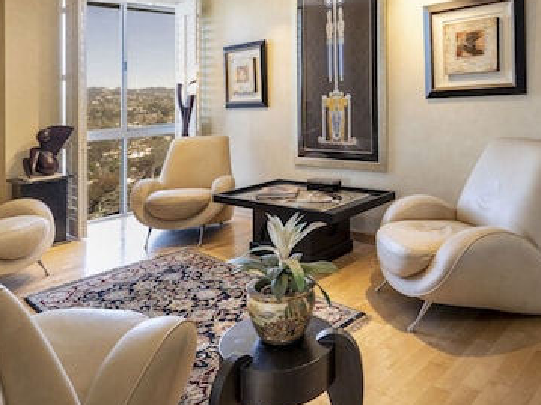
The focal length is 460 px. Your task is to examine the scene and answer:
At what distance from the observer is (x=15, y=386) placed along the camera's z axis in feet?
2.86

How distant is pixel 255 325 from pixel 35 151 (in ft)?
13.1

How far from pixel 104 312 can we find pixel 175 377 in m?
0.53

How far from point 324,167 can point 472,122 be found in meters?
1.53

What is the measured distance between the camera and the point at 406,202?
3.28 metres

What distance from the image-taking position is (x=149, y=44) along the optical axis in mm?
5819

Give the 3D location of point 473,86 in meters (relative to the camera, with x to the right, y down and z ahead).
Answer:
(1.57, -0.90, 3.40)

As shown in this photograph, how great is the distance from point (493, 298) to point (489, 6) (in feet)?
7.03

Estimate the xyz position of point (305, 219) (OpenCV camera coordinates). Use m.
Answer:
(0.26, 0.11, 3.42)

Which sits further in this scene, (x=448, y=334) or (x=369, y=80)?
(x=369, y=80)

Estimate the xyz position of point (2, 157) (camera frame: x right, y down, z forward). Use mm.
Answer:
(-2728, -477, 4710)

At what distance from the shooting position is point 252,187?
4.38 meters

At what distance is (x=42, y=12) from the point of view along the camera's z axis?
15.5 feet

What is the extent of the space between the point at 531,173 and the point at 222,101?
3.78 meters

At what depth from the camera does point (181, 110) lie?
565 cm

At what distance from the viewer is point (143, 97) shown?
5.79m

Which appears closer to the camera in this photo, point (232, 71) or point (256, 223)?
point (256, 223)

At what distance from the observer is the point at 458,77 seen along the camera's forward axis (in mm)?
3485

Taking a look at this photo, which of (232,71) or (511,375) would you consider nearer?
(511,375)

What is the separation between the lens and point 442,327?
266 centimetres

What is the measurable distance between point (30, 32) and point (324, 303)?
13.4 feet

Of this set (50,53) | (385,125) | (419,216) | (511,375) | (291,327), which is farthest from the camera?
(50,53)

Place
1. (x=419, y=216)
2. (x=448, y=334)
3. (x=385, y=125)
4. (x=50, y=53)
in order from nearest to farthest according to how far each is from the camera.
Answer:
(x=448, y=334), (x=419, y=216), (x=385, y=125), (x=50, y=53)
